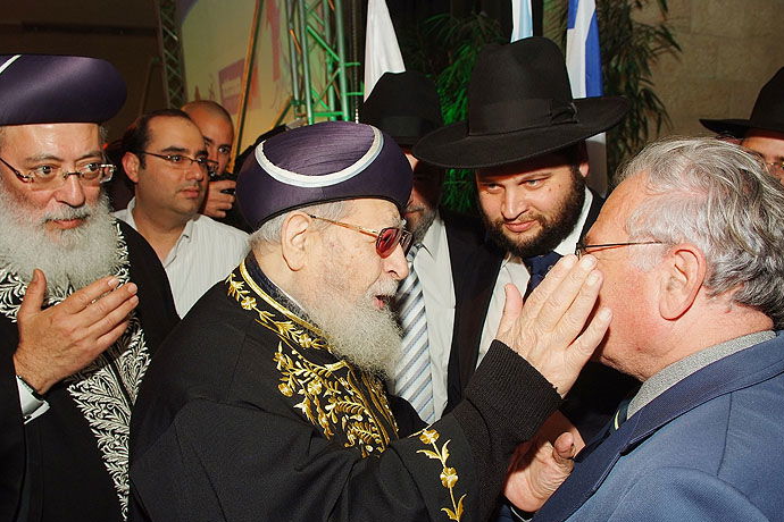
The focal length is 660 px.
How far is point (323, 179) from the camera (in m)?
0.830
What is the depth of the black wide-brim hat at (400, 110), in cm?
142.0
